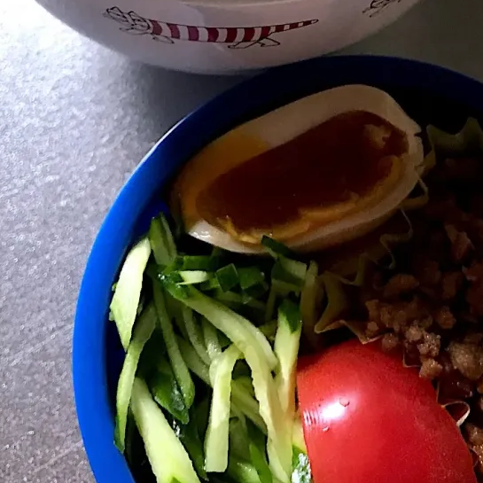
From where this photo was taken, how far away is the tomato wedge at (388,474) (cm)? 28.7 cm
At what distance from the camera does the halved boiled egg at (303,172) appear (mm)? 312 mm
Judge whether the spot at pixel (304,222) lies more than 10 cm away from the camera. yes
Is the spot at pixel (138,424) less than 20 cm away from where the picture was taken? no
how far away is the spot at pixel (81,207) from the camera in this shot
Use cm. 33.3 cm
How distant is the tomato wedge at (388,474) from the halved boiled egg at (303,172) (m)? 0.059 m
